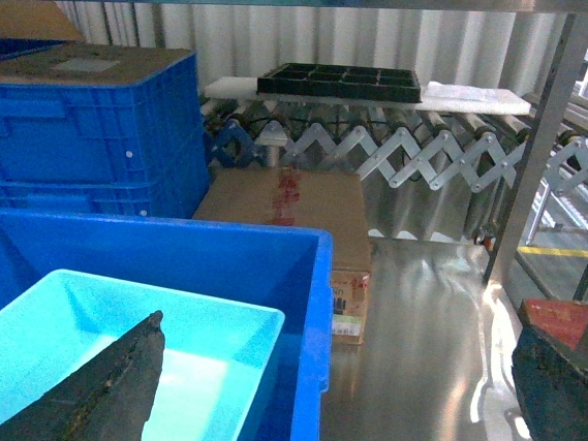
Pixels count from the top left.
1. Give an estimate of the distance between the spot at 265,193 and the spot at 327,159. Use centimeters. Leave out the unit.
22.3
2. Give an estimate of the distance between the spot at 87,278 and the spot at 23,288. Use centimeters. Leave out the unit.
15.3
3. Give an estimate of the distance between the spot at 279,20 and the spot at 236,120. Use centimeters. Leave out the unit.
68.5
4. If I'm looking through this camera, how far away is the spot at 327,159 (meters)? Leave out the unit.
1.109
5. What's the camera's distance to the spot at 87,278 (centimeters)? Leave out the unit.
52.2
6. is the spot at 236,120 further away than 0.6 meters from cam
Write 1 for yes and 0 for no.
1
